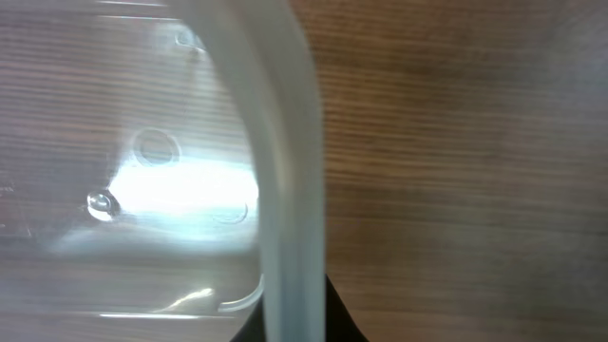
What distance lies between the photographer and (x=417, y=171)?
13.5 cm

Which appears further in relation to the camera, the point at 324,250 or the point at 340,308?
the point at 324,250

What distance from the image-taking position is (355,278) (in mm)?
166

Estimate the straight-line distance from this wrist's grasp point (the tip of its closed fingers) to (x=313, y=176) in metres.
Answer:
0.053

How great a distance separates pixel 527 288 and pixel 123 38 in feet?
0.738

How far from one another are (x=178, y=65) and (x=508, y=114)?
0.131 meters

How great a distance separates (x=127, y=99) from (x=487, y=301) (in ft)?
0.678

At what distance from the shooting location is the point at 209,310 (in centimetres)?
17.9

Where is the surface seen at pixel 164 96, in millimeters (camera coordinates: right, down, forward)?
(-56, -30, 122)

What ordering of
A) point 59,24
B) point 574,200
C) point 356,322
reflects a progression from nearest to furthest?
point 59,24 < point 574,200 < point 356,322

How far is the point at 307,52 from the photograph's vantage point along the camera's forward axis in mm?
113

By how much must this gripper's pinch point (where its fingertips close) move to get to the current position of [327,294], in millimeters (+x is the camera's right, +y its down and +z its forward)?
(6, -4, -22)

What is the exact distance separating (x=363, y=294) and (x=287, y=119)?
10.8 cm

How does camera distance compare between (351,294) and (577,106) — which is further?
(351,294)

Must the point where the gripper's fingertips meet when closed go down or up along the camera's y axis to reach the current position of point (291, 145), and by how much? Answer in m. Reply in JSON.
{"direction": "up", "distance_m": 0.045}

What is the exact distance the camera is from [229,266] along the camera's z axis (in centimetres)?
16.3

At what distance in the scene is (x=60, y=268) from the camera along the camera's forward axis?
16.7cm

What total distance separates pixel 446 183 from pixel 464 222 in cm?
2.5

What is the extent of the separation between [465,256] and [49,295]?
0.233 m

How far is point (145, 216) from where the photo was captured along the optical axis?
150 mm

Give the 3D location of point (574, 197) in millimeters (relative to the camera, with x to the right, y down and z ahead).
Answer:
(123, 11, 139)

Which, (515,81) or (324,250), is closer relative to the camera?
(515,81)

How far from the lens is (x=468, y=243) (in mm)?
153

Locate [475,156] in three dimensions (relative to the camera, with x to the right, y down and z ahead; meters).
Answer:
(0.073, -0.007, 0.131)

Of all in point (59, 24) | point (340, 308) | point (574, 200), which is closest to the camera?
point (340, 308)

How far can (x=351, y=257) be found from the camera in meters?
0.159

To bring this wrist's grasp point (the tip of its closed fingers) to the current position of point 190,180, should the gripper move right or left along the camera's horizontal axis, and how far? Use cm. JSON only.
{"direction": "left", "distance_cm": 5.1}
